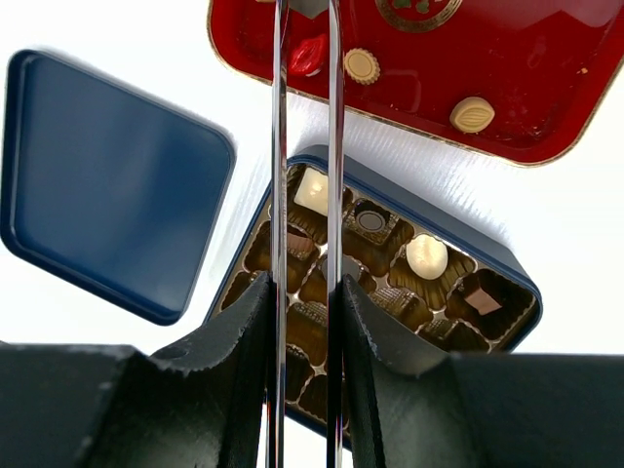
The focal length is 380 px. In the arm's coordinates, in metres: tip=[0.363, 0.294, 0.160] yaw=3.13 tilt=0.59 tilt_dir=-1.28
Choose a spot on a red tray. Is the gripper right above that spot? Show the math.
Red tray: at (542, 58)
Where the gripper would land: (339, 213)
Gap right in the picture ≈ 0.116 m
Gap up in the picture ≈ 0.094 m
Picture right, in the arm's axes = (cos(yaw), sin(yaw)) = (cos(3.13), sin(3.13)) = (-1.000, 0.012)
Picture up, in the arm's axes = (-sin(yaw), cos(yaw)) = (-0.012, -1.000)
Move = gap right × picture right + gap up × picture up = 0.116 × (-1.000, 0.012) + 0.094 × (-0.012, -1.000) = (-0.117, -0.093) m
Target = tip + move = (0.363, 0.294) + (-0.117, -0.093) = (0.246, 0.201) m
Distance to move = √((-0.117)² + (-0.093)²) = 0.149 m
Lined up (within 0.02 m)? 0.149 ≥ 0.02, so no
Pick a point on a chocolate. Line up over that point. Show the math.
Chocolate: at (482, 292)
Where the gripper would land: (339, 213)
Gap right in the picture ≈ 0.095 m
Gap up in the picture ≈ -0.049 m
Picture right, in the arm's axes = (cos(yaw), sin(yaw)) = (cos(3.13), sin(3.13)) = (-1.000, 0.012)
Picture up, in the arm's axes = (-sin(yaw), cos(yaw)) = (-0.012, -1.000)
Move = gap right × picture right + gap up × picture up = 0.095 × (-1.000, 0.012) + (-0.049) × (-0.012, -1.000) = (-0.094, 0.050) m
Target = tip + move = (0.363, 0.294) + (-0.094, 0.050) = (0.269, 0.344) m
Distance to move = √((-0.094)² + 0.050²) = 0.106 m
Lined up to begin with (within 0.02 m)? 0.106 ≥ 0.02, so no
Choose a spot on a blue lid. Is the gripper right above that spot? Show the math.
Blue lid: at (115, 179)
Where the gripper would land: (339, 213)
Gap right in the picture ≈ -0.190 m
Gap up in the picture ≈ 0.007 m
Picture right, in the arm's axes = (cos(yaw), sin(yaw)) = (cos(3.13), sin(3.13)) = (-1.000, 0.012)
Picture up, in the arm's axes = (-sin(yaw), cos(yaw)) = (-0.012, -1.000)
Move = gap right × picture right + gap up × picture up = -0.190 × (-1.000, 0.012) + 0.007 × (-0.012, -1.000) = (0.190, -0.009) m
Target = tip + move = (0.363, 0.294) + (0.190, -0.009) = (0.553, 0.285) m
Distance to move = √(0.190² + (-0.009)²) = 0.190 m
Lined up (within 0.02 m)? 0.190 ≥ 0.02, so no
